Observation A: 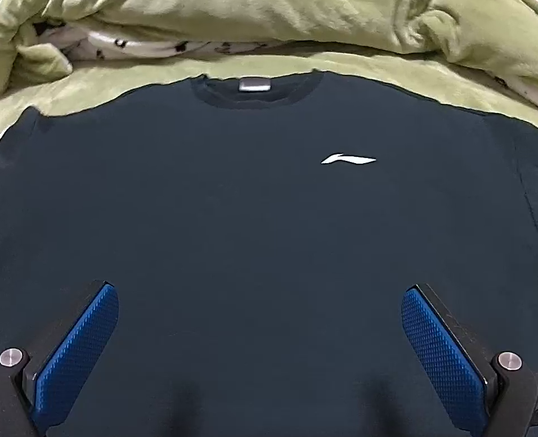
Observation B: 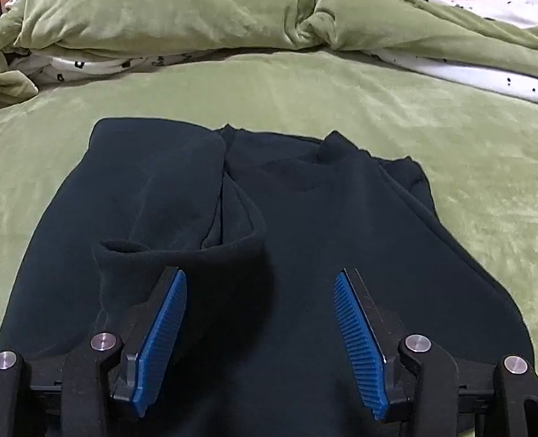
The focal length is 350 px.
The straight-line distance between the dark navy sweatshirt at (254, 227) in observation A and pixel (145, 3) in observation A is 405 mm.
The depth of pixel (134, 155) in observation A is 335 mm.
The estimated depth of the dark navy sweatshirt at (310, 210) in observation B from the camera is 279 mm.
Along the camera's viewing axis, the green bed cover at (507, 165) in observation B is 342 mm out.
